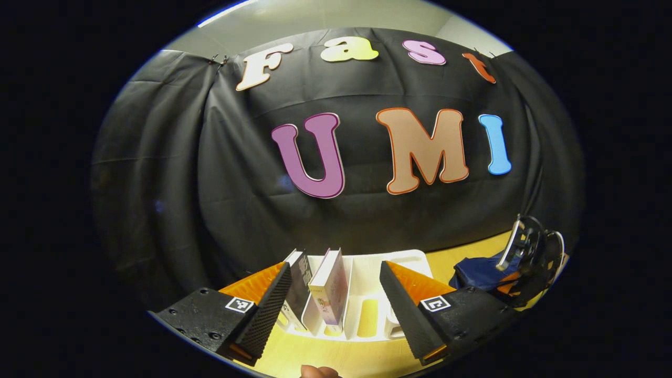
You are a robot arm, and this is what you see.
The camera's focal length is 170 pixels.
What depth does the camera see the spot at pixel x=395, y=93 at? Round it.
approximately 46 cm
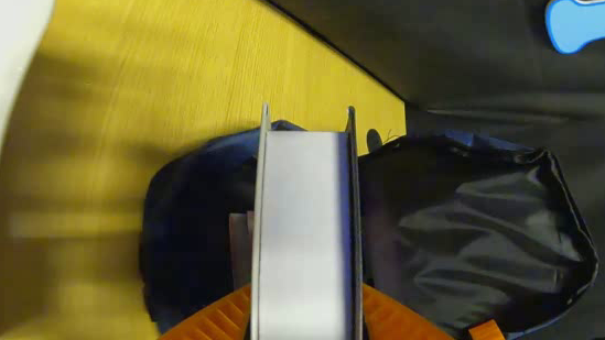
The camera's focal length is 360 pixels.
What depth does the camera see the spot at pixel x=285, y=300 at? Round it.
approximately 11 cm
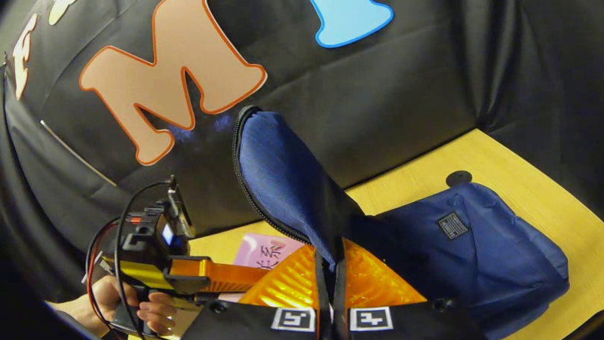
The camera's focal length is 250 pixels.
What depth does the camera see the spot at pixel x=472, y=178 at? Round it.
approximately 41 cm
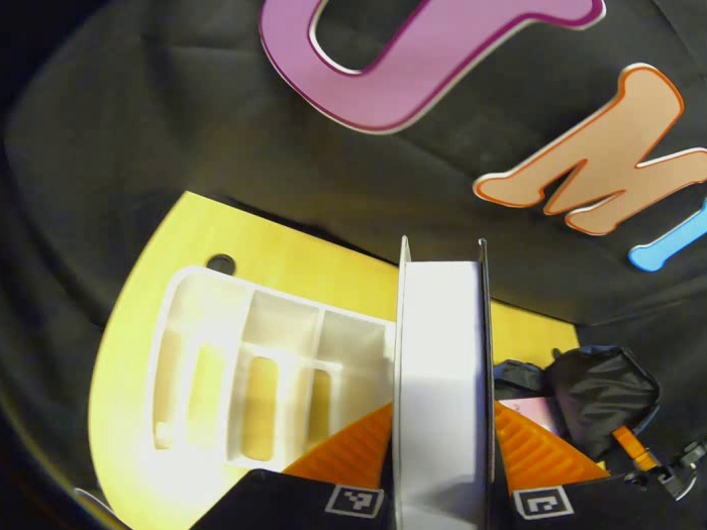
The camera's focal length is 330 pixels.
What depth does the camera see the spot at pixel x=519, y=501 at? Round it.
approximately 5 cm
